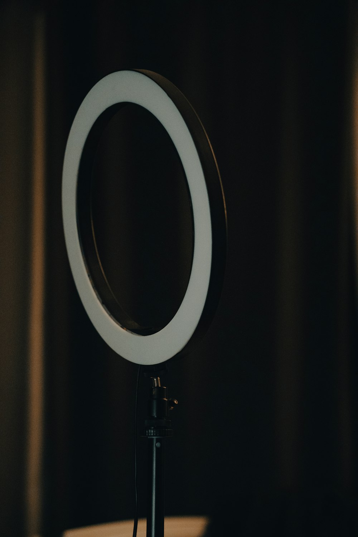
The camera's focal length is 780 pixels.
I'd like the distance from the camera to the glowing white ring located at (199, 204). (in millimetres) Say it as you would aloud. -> six hundred fifty-one millimetres
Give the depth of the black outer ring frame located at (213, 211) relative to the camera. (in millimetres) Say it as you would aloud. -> six hundred forty-four millimetres
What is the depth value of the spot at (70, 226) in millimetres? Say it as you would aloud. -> eight hundred seven millimetres
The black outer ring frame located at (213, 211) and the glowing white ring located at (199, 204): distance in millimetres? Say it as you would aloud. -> fifteen millimetres
